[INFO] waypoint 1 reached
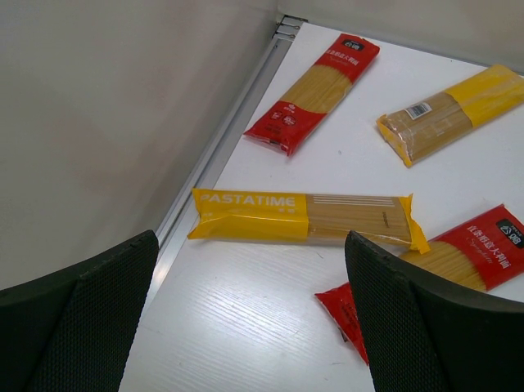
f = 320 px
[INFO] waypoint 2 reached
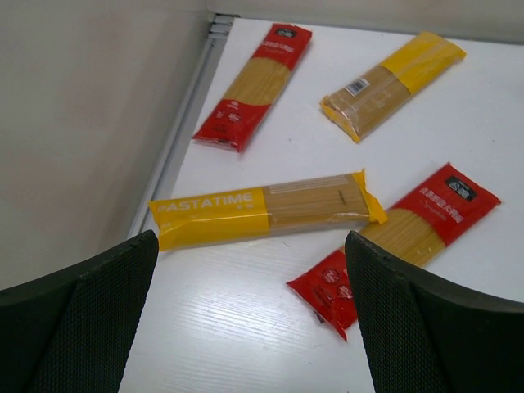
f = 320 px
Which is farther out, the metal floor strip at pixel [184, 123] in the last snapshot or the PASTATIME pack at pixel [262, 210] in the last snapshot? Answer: the metal floor strip
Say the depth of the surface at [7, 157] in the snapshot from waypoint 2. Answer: 316mm
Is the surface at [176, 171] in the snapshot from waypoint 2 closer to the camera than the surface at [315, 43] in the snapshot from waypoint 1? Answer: yep
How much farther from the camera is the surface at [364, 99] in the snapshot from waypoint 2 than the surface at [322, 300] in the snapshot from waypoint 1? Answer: 122mm
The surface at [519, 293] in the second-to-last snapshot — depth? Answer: 408mm
